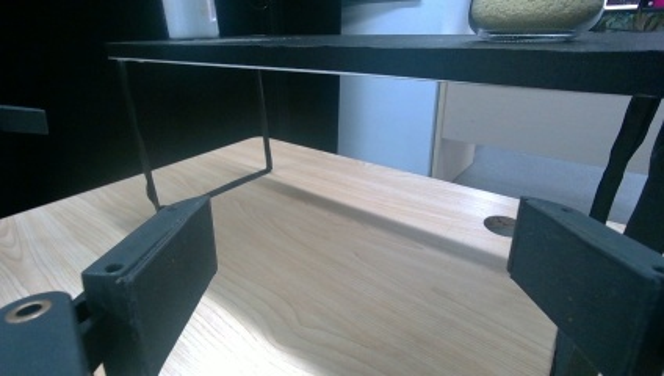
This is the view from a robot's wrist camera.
Depth reading at the spot at x=519, y=321? A rough figure will do.

0.35 m.

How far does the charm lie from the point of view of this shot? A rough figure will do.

I don't see a charm.

Please determine how far apart the spot at x=241, y=102 and the spot at x=462, y=340 are. A rough figure will do.

1.54 m.

Tell me how much more distant the spot at x=309, y=94 is than the tan jar at x=537, y=18. A rough figure will do.

1.59 m.

